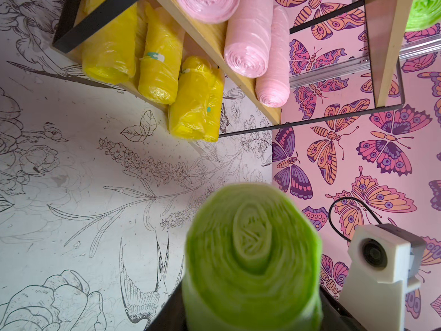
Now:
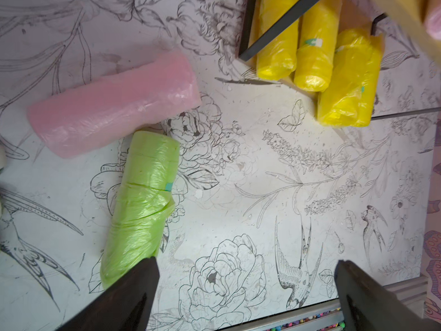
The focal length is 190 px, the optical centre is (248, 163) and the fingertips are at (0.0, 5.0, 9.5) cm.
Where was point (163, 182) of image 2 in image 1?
out of view
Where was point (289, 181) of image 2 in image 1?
[139, 195]
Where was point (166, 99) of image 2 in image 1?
out of view
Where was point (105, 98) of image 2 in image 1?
out of view
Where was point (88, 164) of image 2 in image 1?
out of view
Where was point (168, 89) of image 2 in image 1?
out of view
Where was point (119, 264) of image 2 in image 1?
out of view
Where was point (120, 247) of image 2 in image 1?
out of view
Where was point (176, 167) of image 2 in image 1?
out of view
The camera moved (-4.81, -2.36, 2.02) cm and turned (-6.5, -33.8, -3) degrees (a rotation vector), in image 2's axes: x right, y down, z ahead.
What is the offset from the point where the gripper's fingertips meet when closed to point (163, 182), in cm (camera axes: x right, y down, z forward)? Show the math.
Match in image 1: out of view, so can't triangulate
Estimated depth ≈ 19.2 cm
Right of the camera = (x - centre x) · depth / focal length = (163 - 248) · 19.2 / 190 = -8.6 cm
Down from the camera = (y - centre y) · depth / focal length = (182 - 163) · 19.2 / 190 = 1.9 cm
Offset = (right, down, depth) - fingertips = (-8.6, 1.9, 19.2) - (0.0, 5.0, 9.5) = (-8.6, -3.1, 9.7) cm
Between the fingers? no
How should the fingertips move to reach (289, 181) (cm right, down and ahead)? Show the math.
Match in image 1: (139, 195)
Lens distortion: small
Without the rotation = (139, 195) rotated by (6.5, 33.8, 3) degrees = (261, 168)
Shift in x = 261 - 289 = -28 px
Pixels from centre = 261 - 248 = 13 px
Depth = (focal length · move right - pixels from centre · move ahead) / shift = (190 · (-4.81) - 13 · 2.02) / (-28) = (-913.9 - 26.26) / (-28) = -940.16 / (-28) = 33.6 cm
Right of the camera = (x - centre x) · depth / focal length = (289 - 248) · 33.6 / 190 = 7.3 cm
Down from the camera = (y - centre y) · depth / focal length = (181 - 163) · 33.6 / 190 = 3.2 cm
Offset = (right, down, depth) - fingertips = (7.3, 3.2, 33.6) - (0.0, 5.0, 9.5) = (7.3, -1.8, 24.1) cm
Between the fingers? no
